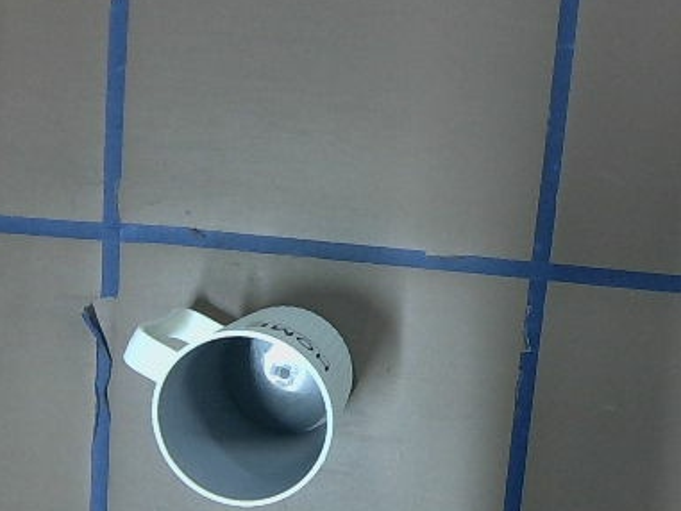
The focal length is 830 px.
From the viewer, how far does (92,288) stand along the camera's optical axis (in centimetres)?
48.8

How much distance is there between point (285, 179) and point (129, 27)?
0.117 metres

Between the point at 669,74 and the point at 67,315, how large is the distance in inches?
14.21

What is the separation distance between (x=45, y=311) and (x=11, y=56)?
14.2 cm

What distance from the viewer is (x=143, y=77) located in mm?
473

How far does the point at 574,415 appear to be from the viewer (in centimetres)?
45.6

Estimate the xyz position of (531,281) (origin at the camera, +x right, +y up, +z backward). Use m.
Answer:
(0.106, -0.014, -0.453)

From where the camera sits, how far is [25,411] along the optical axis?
500 mm

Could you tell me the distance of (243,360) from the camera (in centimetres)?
47.8

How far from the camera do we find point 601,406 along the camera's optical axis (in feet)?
1.488

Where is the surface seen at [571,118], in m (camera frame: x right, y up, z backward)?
(0.125, 0.074, -0.443)

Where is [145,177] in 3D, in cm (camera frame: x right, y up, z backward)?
(-10.7, 4.3, -47.8)

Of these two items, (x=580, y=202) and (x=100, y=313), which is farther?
(x=100, y=313)

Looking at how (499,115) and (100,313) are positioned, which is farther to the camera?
(100,313)

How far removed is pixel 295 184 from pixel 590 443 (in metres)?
0.222

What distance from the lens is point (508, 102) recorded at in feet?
1.465

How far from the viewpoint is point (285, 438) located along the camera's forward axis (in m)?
0.469

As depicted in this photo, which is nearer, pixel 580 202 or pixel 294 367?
pixel 580 202

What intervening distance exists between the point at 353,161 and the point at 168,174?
10.3cm

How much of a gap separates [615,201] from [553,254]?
4.5cm

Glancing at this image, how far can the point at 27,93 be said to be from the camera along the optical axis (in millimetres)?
483
